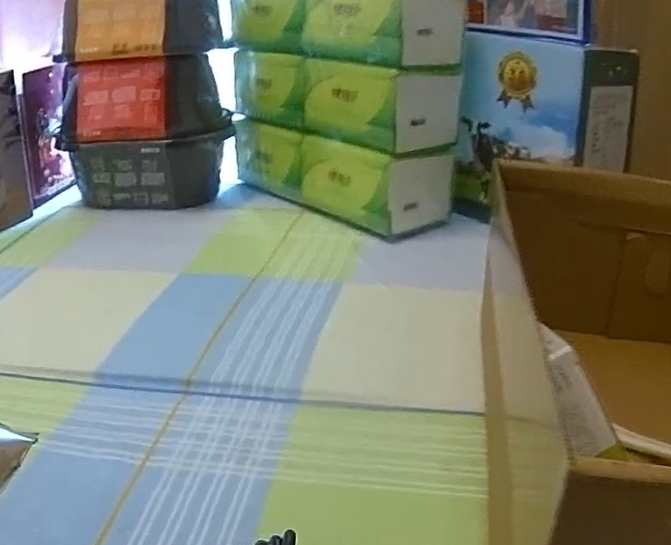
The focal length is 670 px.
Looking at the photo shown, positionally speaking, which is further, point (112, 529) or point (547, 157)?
point (547, 157)

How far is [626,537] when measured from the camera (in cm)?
17.2

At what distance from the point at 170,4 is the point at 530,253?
0.45 meters

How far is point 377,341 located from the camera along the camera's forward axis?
495 millimetres

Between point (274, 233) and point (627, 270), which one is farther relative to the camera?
point (274, 233)

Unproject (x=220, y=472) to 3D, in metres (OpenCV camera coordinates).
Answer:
(-0.063, 0.109, 0.359)

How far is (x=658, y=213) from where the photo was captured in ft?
1.49

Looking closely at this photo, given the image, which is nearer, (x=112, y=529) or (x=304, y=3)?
(x=112, y=529)

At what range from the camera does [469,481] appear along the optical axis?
1.167ft

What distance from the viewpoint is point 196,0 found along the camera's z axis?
68.3 centimetres

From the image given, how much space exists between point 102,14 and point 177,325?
383mm

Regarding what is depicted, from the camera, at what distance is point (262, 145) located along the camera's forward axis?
78.0cm

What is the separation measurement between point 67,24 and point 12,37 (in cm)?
111.1

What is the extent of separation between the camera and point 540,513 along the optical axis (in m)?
0.19

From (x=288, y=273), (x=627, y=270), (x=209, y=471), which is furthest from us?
(x=288, y=273)

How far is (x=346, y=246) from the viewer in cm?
65.4

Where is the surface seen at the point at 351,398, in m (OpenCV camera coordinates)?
(0.011, 0.080, 0.428)

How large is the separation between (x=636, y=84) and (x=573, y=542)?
61.3 centimetres

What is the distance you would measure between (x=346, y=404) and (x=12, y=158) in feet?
1.68

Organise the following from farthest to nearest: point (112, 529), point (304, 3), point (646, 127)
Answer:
point (646, 127) → point (304, 3) → point (112, 529)

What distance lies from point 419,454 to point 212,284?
0.27 metres

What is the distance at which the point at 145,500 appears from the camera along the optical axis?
335mm

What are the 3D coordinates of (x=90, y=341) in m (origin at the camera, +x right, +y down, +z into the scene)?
(-0.185, 0.049, 0.490)
